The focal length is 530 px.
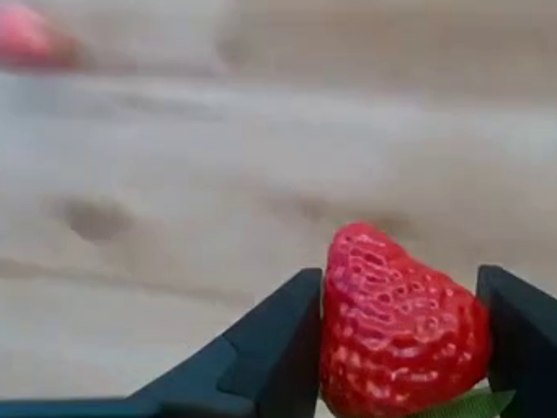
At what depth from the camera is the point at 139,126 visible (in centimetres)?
25.3

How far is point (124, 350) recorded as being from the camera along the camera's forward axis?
265 mm

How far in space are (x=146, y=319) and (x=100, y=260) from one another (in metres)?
0.04

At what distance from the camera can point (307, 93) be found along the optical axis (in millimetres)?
226

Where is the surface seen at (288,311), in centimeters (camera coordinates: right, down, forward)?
(0.2, 1.6, 8.4)

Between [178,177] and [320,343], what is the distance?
0.17 metres

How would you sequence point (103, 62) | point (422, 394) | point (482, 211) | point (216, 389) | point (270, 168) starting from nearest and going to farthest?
point (216, 389), point (422, 394), point (482, 211), point (270, 168), point (103, 62)

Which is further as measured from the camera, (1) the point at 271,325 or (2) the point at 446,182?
(2) the point at 446,182

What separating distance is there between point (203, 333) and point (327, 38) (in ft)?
0.47

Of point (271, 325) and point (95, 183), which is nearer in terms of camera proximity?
point (271, 325)

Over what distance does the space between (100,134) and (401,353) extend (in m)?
0.21

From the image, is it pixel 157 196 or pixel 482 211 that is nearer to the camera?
pixel 482 211

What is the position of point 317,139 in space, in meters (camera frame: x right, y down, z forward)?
(0.017, -0.030, 0.226)

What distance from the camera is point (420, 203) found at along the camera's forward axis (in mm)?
213

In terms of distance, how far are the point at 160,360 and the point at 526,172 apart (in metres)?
0.18

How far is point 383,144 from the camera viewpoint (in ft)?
0.71

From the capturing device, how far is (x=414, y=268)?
0.314ft

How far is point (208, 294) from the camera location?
0.815 ft

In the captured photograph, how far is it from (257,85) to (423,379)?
0.568ft

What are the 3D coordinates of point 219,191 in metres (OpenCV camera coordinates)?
(-0.025, -0.008, 0.243)

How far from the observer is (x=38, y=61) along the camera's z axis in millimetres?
269

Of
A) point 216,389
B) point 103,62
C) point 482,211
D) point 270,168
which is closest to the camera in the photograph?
point 216,389

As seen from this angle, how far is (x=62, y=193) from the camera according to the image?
270 millimetres
